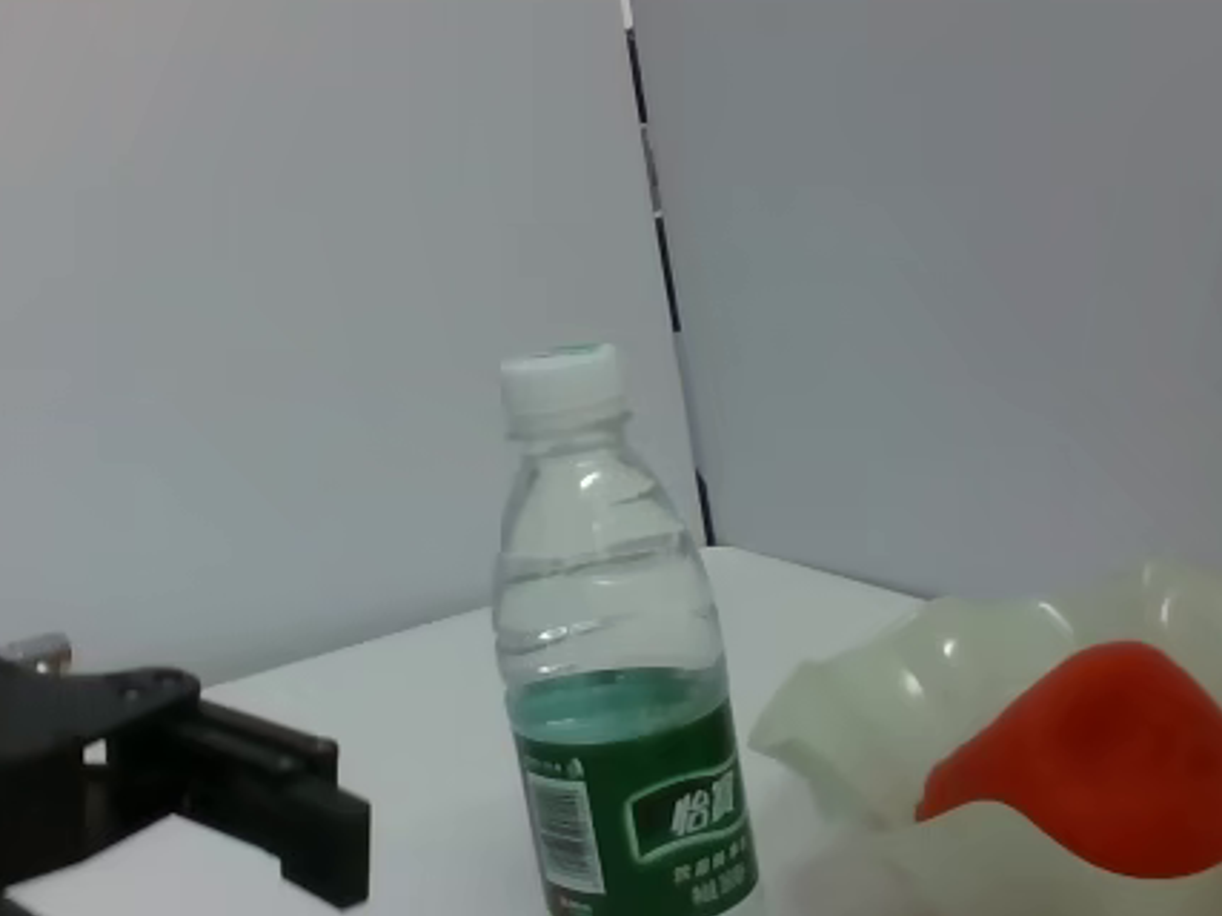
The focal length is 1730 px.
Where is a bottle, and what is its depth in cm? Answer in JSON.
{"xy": [625, 694], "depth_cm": 44.2}
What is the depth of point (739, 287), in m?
0.866
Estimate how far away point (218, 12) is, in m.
0.821
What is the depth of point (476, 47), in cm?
86.6
